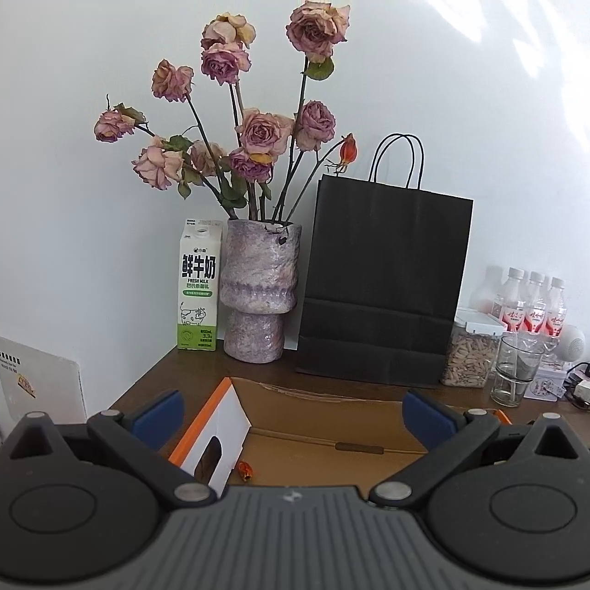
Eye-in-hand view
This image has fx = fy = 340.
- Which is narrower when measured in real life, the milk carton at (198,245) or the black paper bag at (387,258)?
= milk carton
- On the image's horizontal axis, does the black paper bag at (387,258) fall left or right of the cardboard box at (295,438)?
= right
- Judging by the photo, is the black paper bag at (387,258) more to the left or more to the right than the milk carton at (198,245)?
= right
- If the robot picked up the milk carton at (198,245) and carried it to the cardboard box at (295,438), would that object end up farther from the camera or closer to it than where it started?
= closer
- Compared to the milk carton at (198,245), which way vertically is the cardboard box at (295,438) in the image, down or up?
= down
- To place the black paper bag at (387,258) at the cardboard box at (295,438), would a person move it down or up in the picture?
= down
